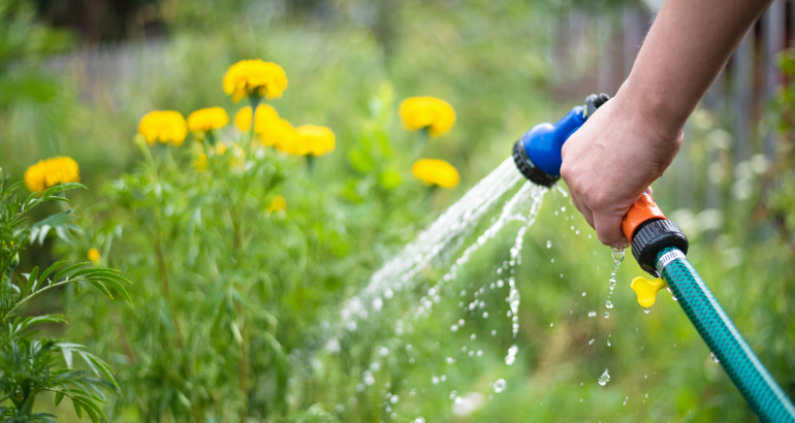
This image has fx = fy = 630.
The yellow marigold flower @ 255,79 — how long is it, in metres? Approx. 0.059 m
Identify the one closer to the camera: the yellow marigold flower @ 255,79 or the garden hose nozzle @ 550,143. The garden hose nozzle
